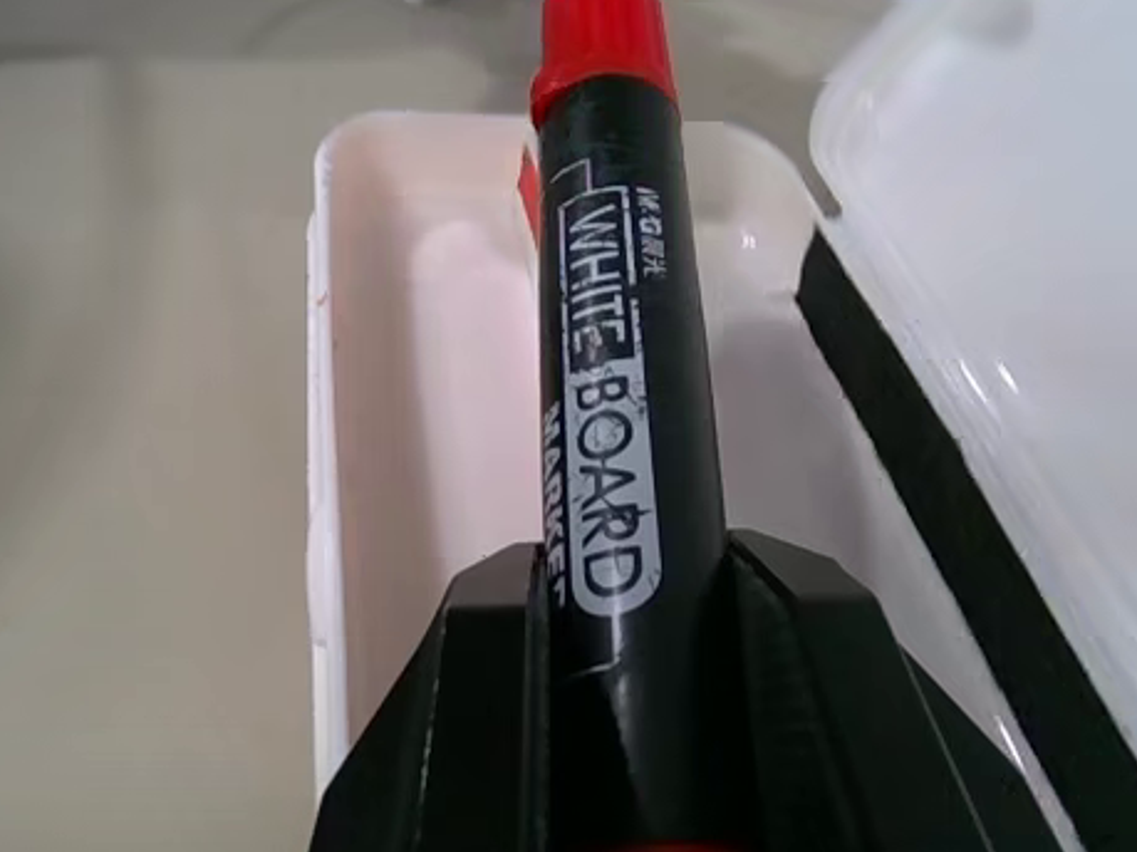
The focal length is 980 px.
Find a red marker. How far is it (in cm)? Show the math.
Position in the image: (610, 397)
Opposite edges: (542, 453), (718, 442)
Size in the image = √((718 − 542)² + (453 − 442)²) = 176 px
Actual size ≈ 1.7 cm
Depth = focal length × actual size ÷ size in the image = 980 × 1.7 ÷ 176 = 9.5 cm
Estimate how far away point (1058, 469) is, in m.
0.124
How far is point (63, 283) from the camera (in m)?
0.203
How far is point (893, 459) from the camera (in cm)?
15.6
